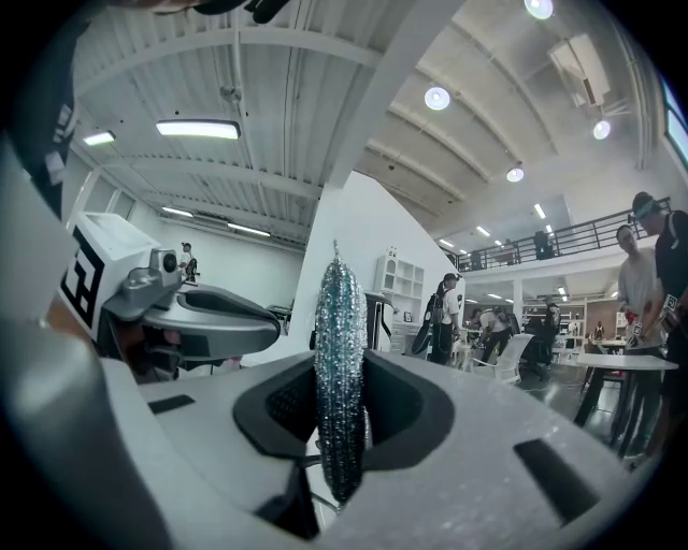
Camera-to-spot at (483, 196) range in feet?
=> Somewhere near 14.6 feet.
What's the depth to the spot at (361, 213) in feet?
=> The depth is 9.8 feet.
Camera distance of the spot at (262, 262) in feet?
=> It's roughly 14.9 feet from the lens.
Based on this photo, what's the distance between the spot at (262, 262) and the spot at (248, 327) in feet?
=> That's roughly 16.7 feet.
